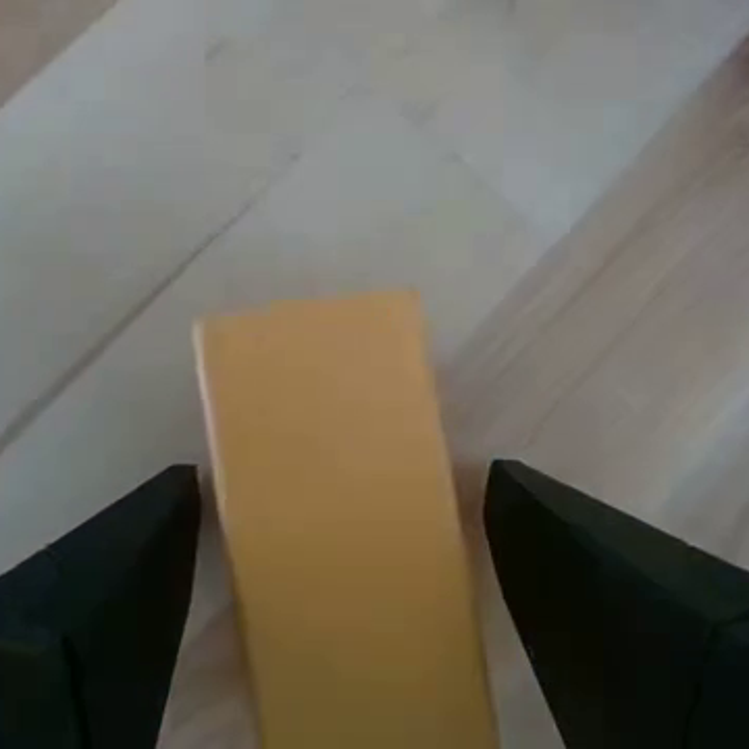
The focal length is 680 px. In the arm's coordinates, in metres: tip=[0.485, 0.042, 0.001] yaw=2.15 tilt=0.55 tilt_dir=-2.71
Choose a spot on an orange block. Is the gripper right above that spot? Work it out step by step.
Orange block: at (323, 479)
Spot straight below the gripper: (342, 494)
Error right in the picture ≈ -0.006 m
Error up in the picture ≈ 0.002 m
Picture right, in the arm's axes = (cos(yaw), sin(yaw)) = (cos(2.15), sin(2.15)) = (-0.547, 0.837)
Picture up, in the arm's axes = (-sin(yaw), cos(yaw)) = (-0.837, -0.547)
Move = error right × picture right + error up × picture up = -0.006 × (-0.547, 0.837) + 0.002 × (-0.837, -0.547) = (0.002, -0.006) m
Goal = tip + move = (0.485, 0.042) + (0.002, -0.006) = (0.487, 0.036) m
Distance to move = √(0.002² + (-0.006)²) = 0.006 m
Lined up (within 0.02 m)? 0.006 < 0.02, so yes
